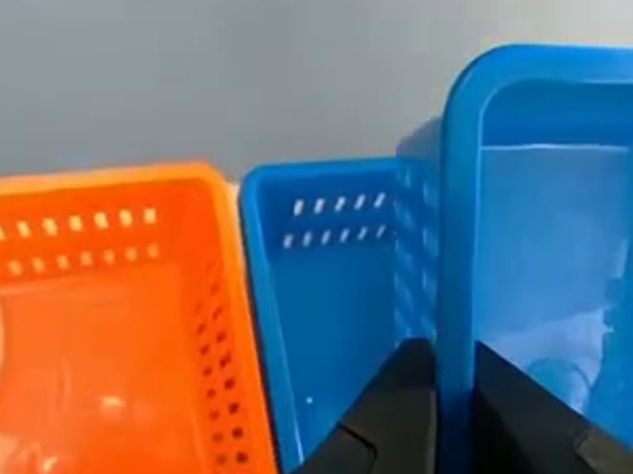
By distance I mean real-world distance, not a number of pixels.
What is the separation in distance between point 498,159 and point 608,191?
0.03 metres

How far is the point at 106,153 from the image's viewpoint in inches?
12.33

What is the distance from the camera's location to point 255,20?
1.154ft

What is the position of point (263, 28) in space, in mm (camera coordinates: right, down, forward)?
(-25, -103, 351)

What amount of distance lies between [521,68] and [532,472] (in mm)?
46

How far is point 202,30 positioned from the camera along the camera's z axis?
343 mm

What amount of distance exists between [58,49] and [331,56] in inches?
4.98

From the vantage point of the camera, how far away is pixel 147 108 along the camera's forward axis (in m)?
0.32

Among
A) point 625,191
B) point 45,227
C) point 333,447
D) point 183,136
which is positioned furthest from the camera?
point 183,136

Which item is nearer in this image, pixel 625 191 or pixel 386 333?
pixel 625 191

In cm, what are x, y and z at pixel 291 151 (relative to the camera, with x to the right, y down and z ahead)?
(-1.1, -4.0, 33.1)

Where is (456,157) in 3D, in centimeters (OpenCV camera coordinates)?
(1.7, -0.9, 8.0)

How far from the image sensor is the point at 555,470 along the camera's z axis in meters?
0.06

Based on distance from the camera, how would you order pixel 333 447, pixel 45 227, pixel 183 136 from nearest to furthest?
pixel 333 447, pixel 45 227, pixel 183 136

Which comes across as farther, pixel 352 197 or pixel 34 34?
pixel 34 34

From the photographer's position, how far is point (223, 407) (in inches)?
8.56

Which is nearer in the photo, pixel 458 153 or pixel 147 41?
pixel 458 153

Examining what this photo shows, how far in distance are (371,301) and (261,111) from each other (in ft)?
0.40

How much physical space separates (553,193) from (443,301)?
0.280 ft

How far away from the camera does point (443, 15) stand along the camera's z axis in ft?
1.24

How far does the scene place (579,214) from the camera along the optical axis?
0.514 feet

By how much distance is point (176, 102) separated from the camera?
32.8 cm

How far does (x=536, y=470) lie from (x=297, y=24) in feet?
1.06
